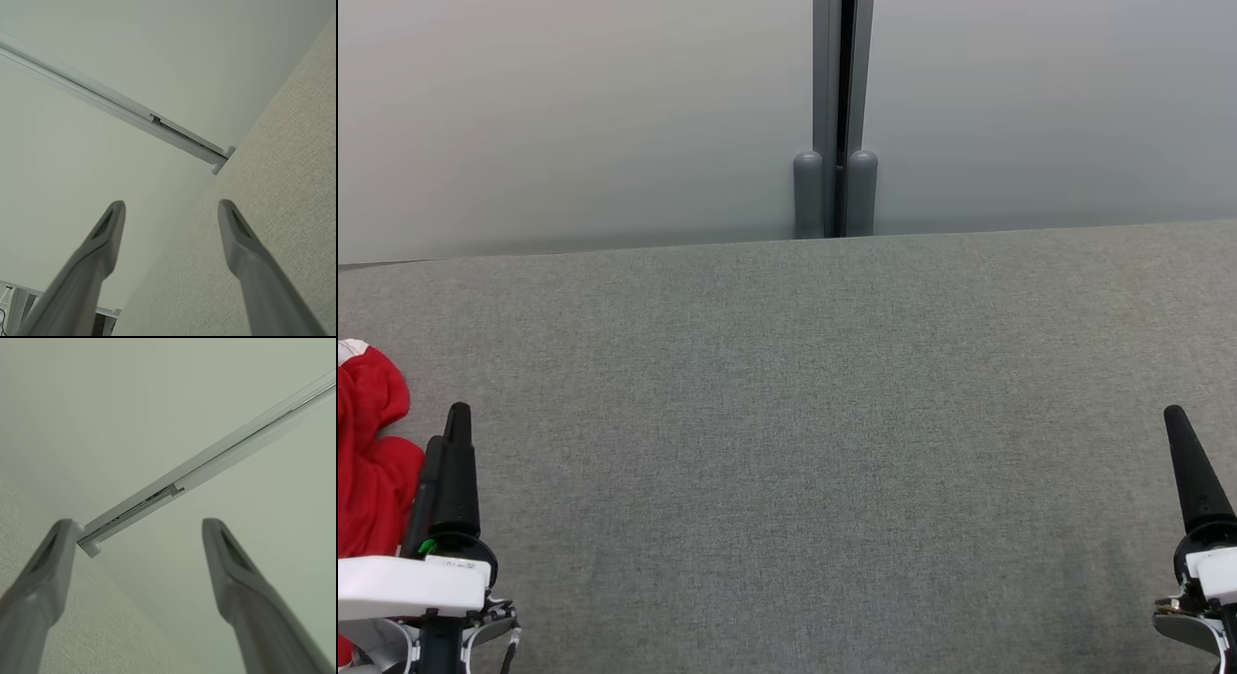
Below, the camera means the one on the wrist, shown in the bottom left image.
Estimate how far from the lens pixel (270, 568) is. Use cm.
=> 91.0cm
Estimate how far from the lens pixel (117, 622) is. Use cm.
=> 41.2cm
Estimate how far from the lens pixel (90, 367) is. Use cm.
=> 61.5cm
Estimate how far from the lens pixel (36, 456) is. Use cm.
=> 68.1cm
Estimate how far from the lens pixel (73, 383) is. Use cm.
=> 62.4cm
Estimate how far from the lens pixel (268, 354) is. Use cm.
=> 65.0cm
